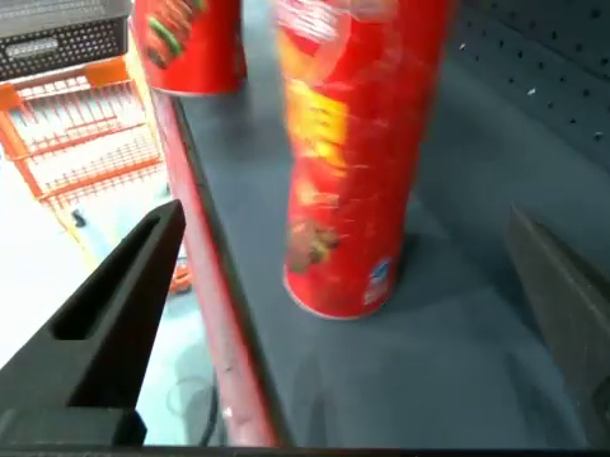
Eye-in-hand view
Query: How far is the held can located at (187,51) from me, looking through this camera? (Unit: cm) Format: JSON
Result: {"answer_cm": 38.1}
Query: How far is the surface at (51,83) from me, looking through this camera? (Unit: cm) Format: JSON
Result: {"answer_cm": 73.2}
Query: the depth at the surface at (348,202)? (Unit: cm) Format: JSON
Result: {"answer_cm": 17.7}
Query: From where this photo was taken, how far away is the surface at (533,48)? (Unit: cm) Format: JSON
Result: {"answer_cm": 33.7}
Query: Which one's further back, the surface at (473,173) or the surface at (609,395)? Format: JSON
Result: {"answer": "surface at (473,173)"}
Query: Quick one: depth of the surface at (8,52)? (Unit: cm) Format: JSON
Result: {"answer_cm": 67.7}
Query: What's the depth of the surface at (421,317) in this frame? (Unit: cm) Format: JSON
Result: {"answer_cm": 24.5}
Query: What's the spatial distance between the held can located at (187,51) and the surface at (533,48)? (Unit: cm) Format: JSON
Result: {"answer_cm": 29.9}
